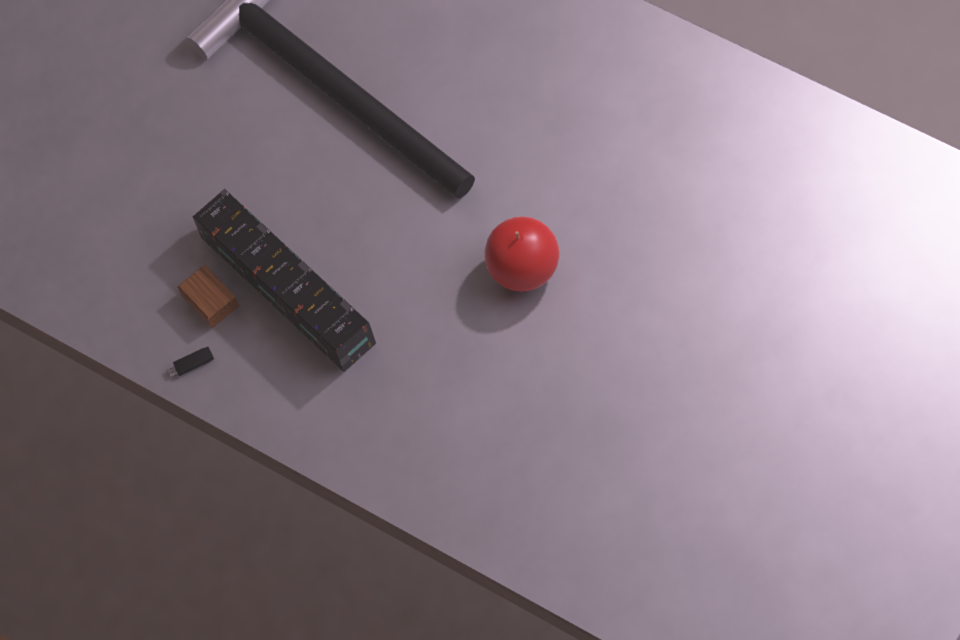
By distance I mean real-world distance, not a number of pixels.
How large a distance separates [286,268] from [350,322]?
7.9 centimetres

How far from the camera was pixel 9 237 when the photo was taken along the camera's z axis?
9.567 ft

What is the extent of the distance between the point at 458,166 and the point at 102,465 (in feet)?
2.610

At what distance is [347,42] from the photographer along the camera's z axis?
2.963m

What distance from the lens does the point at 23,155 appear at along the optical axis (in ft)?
9.683

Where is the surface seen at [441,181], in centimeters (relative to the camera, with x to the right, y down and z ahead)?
(-3.4, -12.2, 286.7)

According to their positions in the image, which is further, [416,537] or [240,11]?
[240,11]

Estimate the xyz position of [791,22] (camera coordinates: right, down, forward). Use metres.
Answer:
(0.347, -0.331, 3.637)

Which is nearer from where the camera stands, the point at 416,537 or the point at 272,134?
the point at 416,537

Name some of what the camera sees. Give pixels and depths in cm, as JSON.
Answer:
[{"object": "box", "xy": [284, 280], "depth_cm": 281.5}, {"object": "plug", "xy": [191, 362], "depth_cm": 283.2}]

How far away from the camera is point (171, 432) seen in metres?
3.507

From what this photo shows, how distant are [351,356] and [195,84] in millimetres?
326

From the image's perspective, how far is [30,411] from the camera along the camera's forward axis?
11.607ft

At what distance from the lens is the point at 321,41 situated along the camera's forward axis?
9.733 feet

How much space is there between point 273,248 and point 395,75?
22.0cm

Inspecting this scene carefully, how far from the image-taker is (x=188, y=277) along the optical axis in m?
2.854

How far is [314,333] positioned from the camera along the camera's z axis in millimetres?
2798
